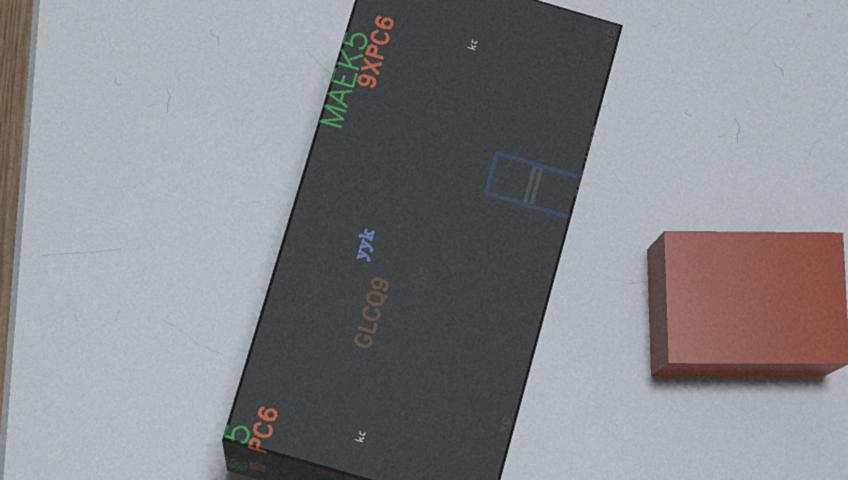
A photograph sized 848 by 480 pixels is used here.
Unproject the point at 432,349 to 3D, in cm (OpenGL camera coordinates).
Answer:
(0.2, -2.5, -46.1)

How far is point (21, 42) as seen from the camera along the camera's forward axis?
1.373 meters

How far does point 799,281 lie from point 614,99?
0.075 m

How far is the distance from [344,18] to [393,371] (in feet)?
0.444

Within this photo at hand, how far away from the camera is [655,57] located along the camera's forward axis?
56.2cm

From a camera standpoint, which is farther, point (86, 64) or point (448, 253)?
point (86, 64)

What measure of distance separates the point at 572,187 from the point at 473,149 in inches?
0.98

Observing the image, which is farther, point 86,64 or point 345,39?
point 86,64

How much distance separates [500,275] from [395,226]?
0.027 metres

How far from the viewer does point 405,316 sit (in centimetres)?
46.2

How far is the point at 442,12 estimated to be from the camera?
47.8 centimetres

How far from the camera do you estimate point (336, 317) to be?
46.0cm

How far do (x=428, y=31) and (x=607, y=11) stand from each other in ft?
0.335

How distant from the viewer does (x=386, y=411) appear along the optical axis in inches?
17.99

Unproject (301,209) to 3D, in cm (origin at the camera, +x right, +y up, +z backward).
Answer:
(-2.9, 0.7, -46.5)

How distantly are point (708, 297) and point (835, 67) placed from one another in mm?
87

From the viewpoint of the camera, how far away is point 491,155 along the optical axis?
1.546 ft

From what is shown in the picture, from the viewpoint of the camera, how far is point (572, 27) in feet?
1.573

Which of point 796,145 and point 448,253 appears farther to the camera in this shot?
point 796,145

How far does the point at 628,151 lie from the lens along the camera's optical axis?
1.823 feet

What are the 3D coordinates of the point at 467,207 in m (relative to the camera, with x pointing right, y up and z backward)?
(0.010, 0.008, -0.468)
